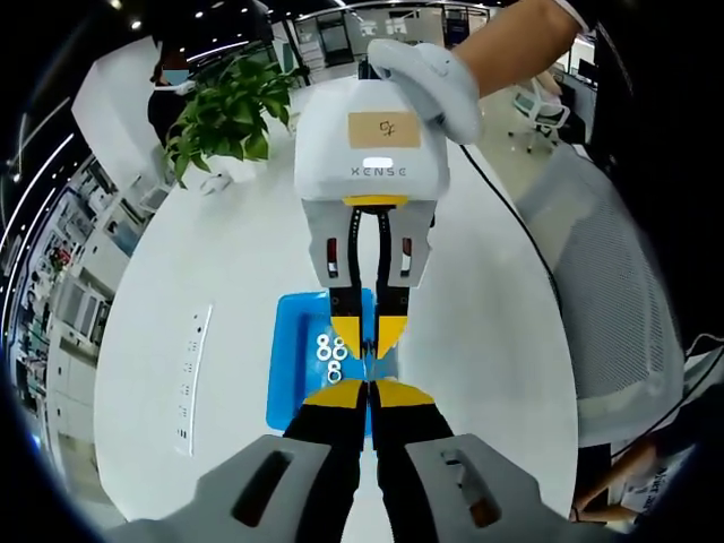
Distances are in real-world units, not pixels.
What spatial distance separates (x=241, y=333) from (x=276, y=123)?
2.984 feet

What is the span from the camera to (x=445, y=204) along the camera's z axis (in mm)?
402

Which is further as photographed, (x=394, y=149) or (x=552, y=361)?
(x=552, y=361)

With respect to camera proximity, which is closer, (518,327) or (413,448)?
(413,448)

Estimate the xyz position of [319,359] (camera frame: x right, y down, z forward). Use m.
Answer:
(-0.061, 0.112, 0.292)

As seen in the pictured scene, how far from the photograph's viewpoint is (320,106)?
0.249ft

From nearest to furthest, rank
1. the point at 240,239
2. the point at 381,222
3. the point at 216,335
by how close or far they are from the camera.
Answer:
the point at 381,222 < the point at 216,335 < the point at 240,239

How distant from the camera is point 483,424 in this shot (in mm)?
213

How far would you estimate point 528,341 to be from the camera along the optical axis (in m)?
0.25

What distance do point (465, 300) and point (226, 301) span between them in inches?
15.25

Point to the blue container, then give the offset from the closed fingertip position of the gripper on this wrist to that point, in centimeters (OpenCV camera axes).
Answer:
(293, 362), offset (-9.9, 5.8, 17.1)

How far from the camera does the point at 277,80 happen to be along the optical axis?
0.41 metres

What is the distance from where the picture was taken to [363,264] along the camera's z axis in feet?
1.19

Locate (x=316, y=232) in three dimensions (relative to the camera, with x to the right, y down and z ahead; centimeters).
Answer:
(-3.3, -2.6, 15.0)

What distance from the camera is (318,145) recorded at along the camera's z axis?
75mm

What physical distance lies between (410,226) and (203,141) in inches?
21.75

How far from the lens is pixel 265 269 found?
39.3cm

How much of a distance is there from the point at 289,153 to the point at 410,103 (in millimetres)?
667
